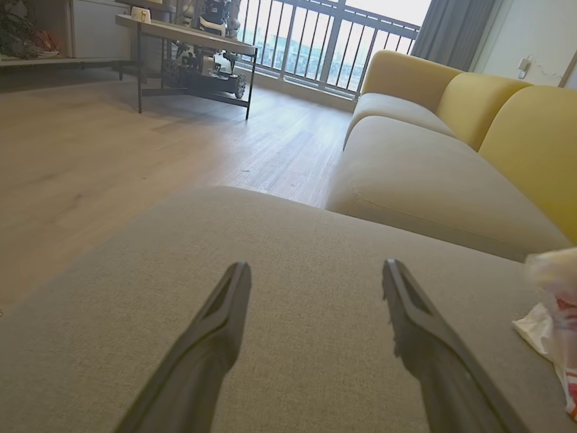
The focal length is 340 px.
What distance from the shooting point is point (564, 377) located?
0.827 ft

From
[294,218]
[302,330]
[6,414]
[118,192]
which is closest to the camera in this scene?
[6,414]

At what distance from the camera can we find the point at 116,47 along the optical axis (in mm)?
2488

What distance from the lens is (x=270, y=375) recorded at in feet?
0.779

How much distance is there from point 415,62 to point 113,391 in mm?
3013

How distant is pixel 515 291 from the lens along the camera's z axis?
387 mm

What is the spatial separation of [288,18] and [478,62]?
203.6 cm

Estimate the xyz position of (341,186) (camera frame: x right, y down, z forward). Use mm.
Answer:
(130, -72, 802)

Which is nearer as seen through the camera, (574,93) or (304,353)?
(304,353)

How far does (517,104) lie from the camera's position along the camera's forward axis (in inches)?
53.65

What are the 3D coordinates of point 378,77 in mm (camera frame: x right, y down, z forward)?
(751, -1149, 2814)

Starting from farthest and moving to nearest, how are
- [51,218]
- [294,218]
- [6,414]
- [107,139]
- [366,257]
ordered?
1. [107,139]
2. [51,218]
3. [294,218]
4. [366,257]
5. [6,414]

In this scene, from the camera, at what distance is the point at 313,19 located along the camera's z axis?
12.271 ft

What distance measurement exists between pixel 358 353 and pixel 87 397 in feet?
0.633

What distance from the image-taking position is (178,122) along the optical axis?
2044 mm

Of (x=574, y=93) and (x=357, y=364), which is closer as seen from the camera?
(x=357, y=364)

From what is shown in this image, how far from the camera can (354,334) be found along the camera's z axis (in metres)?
0.280

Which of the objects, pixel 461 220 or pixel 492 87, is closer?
pixel 461 220

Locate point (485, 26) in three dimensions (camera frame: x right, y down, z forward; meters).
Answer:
(1.891, -1.828, 3.155)

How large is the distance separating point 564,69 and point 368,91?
4.884ft

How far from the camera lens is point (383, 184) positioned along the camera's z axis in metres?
0.753

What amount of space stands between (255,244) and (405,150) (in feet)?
2.762

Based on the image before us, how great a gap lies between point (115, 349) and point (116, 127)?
1.764 meters
